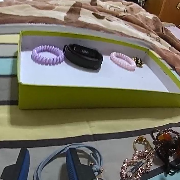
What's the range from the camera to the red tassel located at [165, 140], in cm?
15.2
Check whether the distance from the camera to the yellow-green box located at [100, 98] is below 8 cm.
Nope.
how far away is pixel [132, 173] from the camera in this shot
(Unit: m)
0.129
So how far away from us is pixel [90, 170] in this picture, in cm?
8.6
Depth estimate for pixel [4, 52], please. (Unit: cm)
22.4
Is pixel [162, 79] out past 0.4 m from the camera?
Nope.
